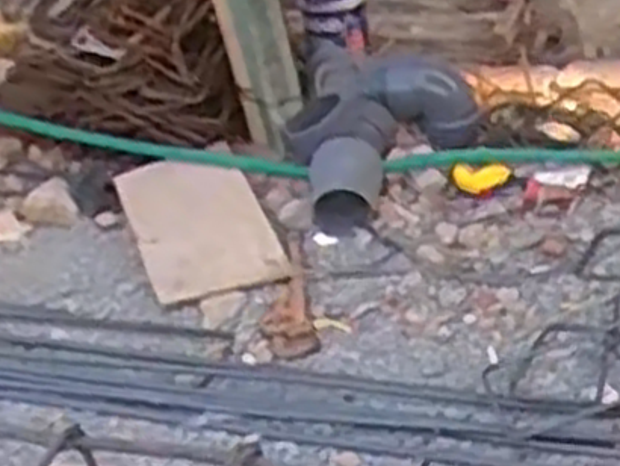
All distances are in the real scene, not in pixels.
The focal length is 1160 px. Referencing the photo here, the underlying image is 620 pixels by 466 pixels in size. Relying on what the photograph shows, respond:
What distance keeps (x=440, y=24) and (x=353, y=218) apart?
28.91 inches

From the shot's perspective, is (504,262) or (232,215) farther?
(232,215)

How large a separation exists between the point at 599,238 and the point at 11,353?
0.73m

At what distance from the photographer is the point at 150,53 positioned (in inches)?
65.07

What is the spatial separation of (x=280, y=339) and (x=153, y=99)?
485mm

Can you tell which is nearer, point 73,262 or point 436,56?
point 73,262

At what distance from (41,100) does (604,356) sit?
1087mm

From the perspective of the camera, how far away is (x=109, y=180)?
174.8cm

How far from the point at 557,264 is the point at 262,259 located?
1.236 ft

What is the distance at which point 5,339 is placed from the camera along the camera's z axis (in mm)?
1464

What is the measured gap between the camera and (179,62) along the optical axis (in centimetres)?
167.0

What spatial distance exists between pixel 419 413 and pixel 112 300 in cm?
48.3

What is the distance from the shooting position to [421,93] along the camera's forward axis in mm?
1700

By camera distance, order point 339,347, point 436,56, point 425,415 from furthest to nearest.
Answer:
point 436,56 → point 339,347 → point 425,415

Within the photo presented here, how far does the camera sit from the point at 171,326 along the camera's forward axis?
1.42 metres

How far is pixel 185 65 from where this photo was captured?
1682 mm

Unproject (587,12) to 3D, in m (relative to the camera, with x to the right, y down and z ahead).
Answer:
(0.529, -0.422, 2.190)

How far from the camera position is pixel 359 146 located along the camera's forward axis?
63.93 inches

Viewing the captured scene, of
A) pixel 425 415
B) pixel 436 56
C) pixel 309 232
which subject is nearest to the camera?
pixel 425 415

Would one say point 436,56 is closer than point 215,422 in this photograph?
No

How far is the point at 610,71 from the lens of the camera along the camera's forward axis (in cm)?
181.2

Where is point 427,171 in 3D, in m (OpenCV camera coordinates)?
(0.163, -0.085, 1.614)

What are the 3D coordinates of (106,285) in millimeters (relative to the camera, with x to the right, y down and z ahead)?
(-262, 68, 1554)
